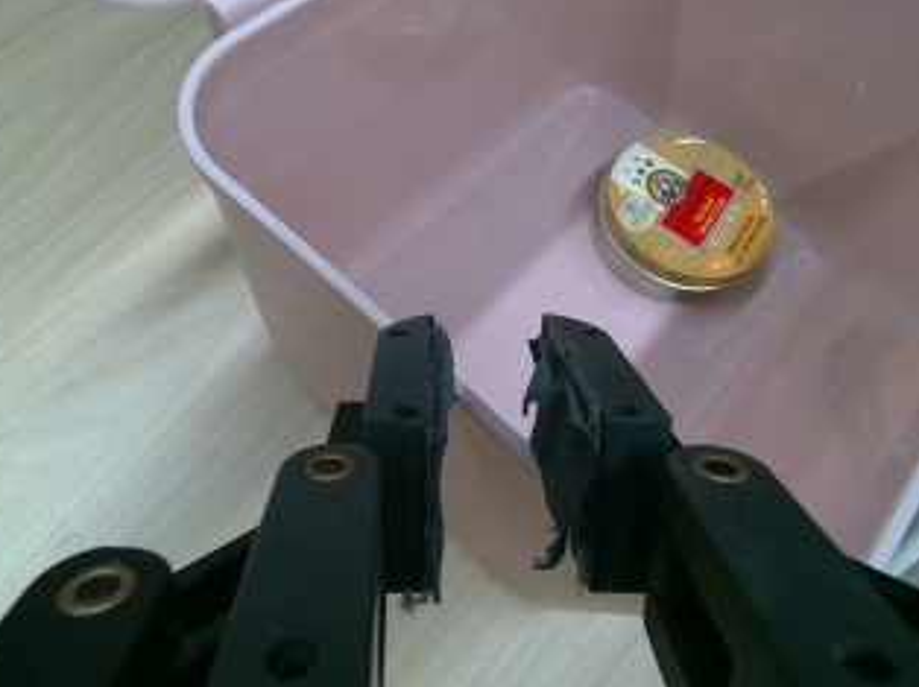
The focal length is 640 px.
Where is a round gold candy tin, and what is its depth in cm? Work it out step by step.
Position in the image: (683, 229)
Opposite edges: (620, 157), (738, 275)
Apparent size = sqrt((738 - 620)**2 + (275 - 157)**2) = 167 px
True size ~ 6.7 cm
Depth = focal length * true size / apparent size = 640 * 6.7 / 167 = 25.7 cm
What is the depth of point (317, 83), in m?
0.172
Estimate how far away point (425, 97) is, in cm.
22.6
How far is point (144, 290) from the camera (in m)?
0.246
